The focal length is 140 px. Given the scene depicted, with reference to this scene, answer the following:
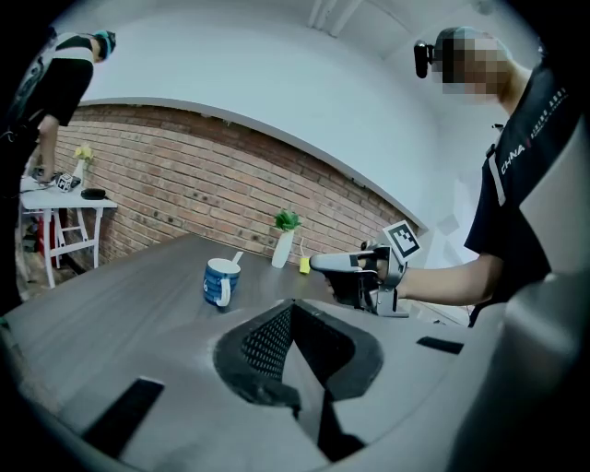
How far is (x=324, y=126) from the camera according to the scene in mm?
691

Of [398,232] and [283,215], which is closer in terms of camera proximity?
[398,232]

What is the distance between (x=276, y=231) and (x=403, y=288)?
0.720 m

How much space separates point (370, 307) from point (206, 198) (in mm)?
866

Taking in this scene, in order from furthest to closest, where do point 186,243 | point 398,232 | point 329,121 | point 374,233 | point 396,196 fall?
point 374,233 > point 396,196 > point 329,121 > point 186,243 > point 398,232

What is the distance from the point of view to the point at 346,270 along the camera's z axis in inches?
7.95

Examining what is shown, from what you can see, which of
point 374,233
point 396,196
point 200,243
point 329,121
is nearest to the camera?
point 200,243

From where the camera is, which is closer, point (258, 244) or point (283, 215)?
point (283, 215)

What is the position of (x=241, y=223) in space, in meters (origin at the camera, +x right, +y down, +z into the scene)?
(-0.311, -0.059, 0.777)

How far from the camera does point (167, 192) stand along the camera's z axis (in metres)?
0.629

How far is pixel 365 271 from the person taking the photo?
0.198 metres

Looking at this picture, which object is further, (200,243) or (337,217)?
(337,217)

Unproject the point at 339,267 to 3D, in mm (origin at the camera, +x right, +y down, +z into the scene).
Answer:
(69, 53, 205)

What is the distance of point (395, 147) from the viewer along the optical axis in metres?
0.857

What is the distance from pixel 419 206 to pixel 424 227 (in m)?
0.270

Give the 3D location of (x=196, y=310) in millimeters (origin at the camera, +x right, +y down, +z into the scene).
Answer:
(-205, 161, 235)

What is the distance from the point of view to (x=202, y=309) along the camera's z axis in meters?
0.245

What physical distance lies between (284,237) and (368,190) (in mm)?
776

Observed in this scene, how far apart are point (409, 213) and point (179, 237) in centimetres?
163.5

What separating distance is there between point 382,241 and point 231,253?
647 millimetres

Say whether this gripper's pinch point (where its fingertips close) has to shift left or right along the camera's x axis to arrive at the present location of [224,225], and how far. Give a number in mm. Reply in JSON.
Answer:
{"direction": "left", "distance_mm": 413}

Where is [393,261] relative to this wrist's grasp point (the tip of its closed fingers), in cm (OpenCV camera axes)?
(13.9, -1.2, 7.1)

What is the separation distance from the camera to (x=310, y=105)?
651mm

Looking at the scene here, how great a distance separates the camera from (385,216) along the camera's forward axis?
3.538ft

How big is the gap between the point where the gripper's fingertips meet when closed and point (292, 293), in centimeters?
40.8

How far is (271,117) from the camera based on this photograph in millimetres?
610

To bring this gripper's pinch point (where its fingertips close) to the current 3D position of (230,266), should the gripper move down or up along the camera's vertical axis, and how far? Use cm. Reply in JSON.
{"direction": "down", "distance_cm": 2.4}
